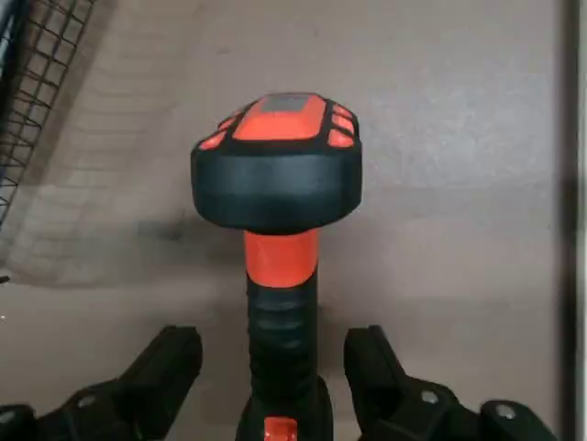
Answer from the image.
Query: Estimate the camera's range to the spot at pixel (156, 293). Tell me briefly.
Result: Approximately 8.9 inches.
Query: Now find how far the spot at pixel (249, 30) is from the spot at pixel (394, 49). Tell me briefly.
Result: 3.4 inches or so.
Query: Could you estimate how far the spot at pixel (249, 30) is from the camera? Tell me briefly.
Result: It's about 8.1 inches away.
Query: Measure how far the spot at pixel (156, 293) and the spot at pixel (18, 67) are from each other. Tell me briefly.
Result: About 6.3 inches apart.
